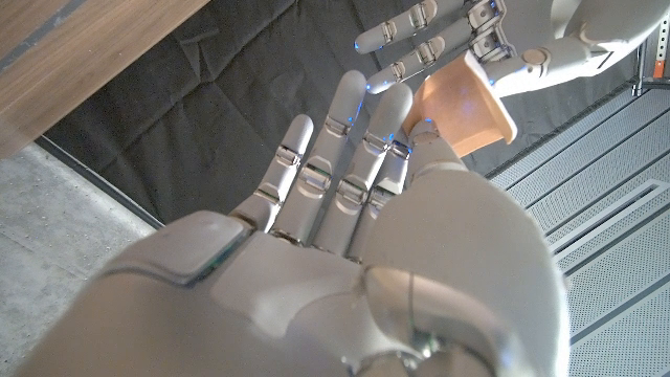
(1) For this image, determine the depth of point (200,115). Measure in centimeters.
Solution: 59.8
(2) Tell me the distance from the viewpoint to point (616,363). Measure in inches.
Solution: 39.6
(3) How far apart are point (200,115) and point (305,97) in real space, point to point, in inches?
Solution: 10.7
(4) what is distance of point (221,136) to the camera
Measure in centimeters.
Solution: 62.9
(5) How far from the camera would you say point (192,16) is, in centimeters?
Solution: 51.8
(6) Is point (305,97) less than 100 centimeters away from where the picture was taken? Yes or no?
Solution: Yes.
